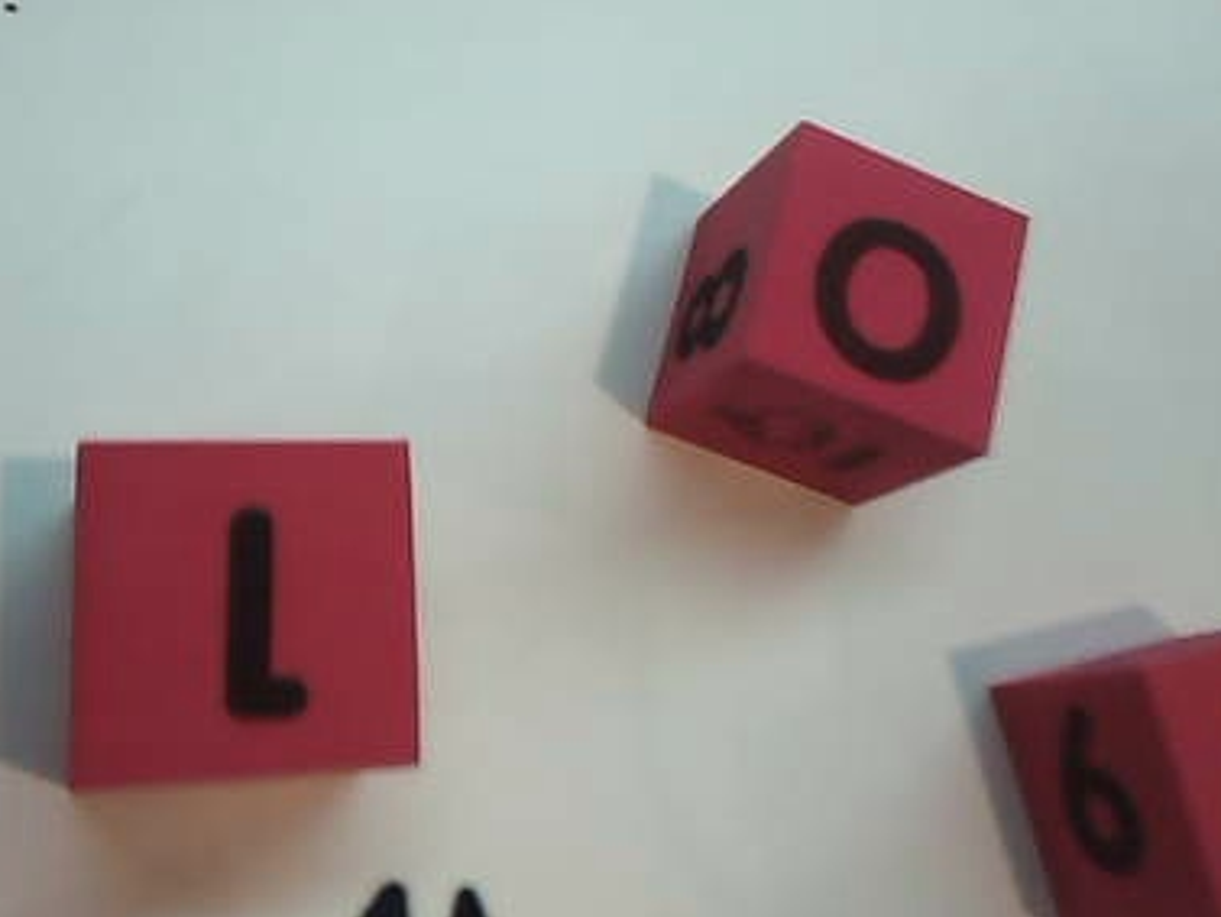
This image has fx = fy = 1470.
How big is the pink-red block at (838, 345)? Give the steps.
Real span ≈ 6.9 cm
Edges: (787, 479), (907, 167)
Span in pixels = sqrt((907 - 787)^2 + (479 - 167)^2) = 334 px
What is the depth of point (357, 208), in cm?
30.2
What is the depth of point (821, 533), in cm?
31.1
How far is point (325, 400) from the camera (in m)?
0.288
